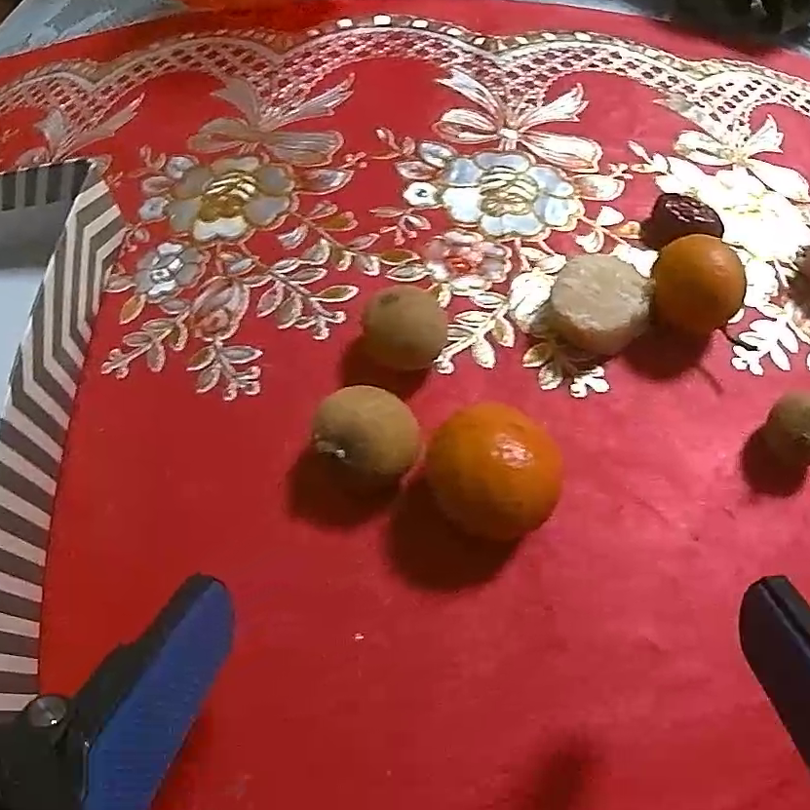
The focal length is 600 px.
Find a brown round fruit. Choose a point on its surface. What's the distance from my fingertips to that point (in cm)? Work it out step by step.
Where the fingertips would meet: pixel (488, 562), depth ≈ 13.1 cm
Brown round fruit: pixel (361, 429), depth ≈ 14.7 cm
Forward = object depth − fingertip depth = 14.7 − 13.1 = 1.6 cm
Right of the fingertips ≈ -3.2 cm
Down from the fingertips ≈ -2.9 cm
Distance = √(forward² + right² + down²) = √(1.6² + (-3.2)² + (-2.9)²) = 4.6 cm
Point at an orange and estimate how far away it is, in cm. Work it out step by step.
Position in the image: (491, 469)
Edge pixels: (435, 430), (550, 512)
Apparent size = √((550 − 435)² + (512 − 430)²) = 141 px
True size ≈ 3.5 cm
Distance = focal length × true size / apparent size = 600 × 3.5 / 141 = 14.9 cm
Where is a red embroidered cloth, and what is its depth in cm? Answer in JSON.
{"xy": [464, 776], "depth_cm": 13.4}
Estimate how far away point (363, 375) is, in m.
0.179
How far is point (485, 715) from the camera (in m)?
0.141
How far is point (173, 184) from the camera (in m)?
0.206
